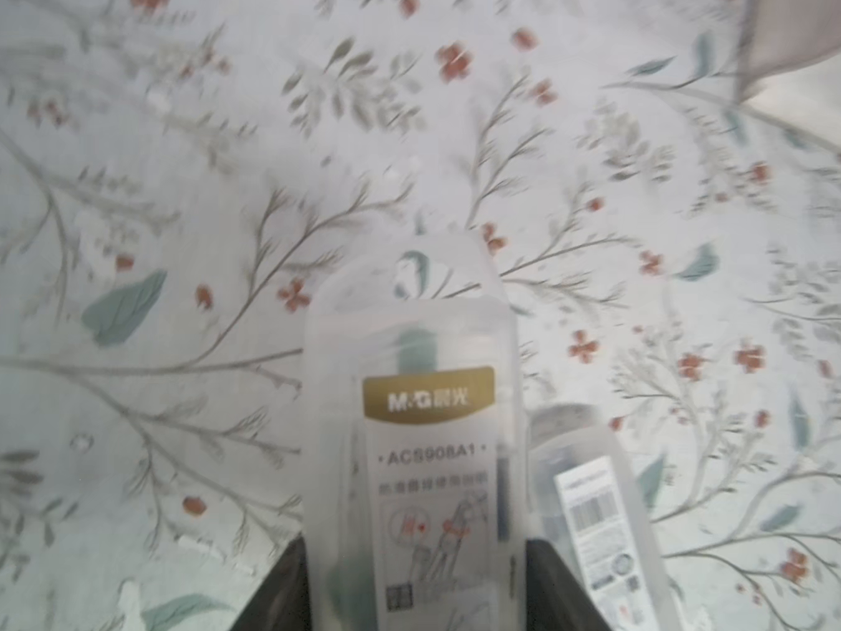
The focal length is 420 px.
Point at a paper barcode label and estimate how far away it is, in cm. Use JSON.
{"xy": [589, 512], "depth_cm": 15.9}
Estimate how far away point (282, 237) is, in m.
0.163
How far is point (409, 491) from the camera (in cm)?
7.9
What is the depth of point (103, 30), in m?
0.157
